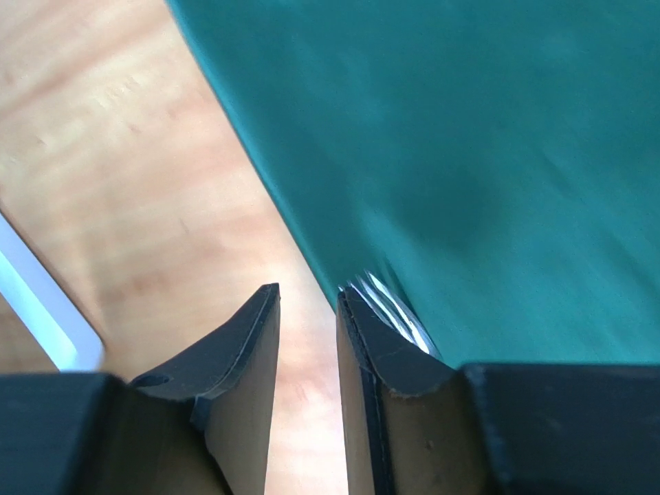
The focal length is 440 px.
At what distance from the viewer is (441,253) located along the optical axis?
0.666ft

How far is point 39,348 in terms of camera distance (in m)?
0.33

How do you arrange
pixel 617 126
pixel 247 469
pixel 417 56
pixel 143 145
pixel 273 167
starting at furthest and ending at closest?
1. pixel 143 145
2. pixel 273 167
3. pixel 417 56
4. pixel 617 126
5. pixel 247 469

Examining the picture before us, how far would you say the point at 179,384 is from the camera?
0.231 feet

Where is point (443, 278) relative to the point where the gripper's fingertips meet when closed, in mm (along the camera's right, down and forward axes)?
(59, -3, 54)

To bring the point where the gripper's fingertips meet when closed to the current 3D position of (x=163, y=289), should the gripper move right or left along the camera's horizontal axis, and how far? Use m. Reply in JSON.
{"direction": "left", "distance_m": 0.095}

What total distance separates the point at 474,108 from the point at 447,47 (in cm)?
2.8

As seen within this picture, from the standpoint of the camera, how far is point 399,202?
206mm

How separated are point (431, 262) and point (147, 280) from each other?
17.5 centimetres

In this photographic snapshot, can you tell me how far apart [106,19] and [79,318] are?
0.19m

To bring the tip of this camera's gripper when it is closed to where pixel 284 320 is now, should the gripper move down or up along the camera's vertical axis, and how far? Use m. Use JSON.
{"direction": "down", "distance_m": 0.023}

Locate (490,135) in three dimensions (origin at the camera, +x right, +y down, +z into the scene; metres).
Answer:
(0.067, -0.047, 0.187)

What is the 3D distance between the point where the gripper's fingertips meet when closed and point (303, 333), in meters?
0.09

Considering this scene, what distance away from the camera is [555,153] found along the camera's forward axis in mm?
178

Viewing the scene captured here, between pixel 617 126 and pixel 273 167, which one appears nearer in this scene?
pixel 617 126

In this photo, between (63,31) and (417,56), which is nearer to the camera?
(417,56)

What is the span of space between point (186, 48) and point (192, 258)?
11.6cm

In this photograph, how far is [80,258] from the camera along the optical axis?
29.4 centimetres

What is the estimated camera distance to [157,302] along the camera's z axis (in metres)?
0.27

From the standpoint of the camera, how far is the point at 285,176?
22.4 cm

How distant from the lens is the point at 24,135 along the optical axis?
0.30m

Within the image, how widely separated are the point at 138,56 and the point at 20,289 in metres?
0.18

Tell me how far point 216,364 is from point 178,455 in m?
0.03

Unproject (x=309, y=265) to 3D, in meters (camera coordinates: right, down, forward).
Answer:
(-0.010, 0.009, 0.224)

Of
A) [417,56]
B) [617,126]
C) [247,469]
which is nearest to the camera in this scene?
[247,469]

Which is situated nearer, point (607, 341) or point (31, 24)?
point (607, 341)

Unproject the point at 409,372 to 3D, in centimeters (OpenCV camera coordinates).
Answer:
(1.4, 2.2, 7.9)
